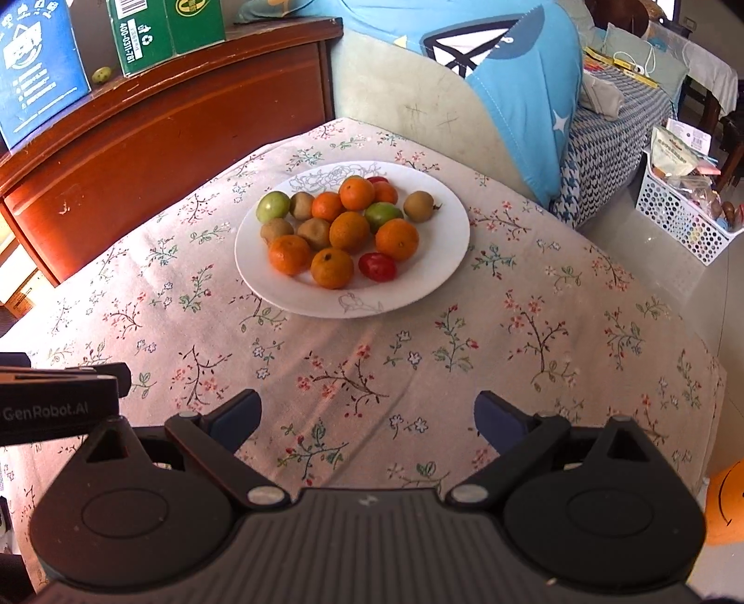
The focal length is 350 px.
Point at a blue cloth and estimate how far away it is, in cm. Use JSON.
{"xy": [512, 69], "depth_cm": 23.3}
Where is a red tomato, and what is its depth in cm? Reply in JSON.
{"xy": [377, 266], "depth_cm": 25.1}
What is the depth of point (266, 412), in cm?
21.0
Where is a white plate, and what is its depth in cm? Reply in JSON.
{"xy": [432, 273], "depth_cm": 25.3}
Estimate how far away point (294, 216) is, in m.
0.301
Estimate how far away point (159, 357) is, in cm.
23.7
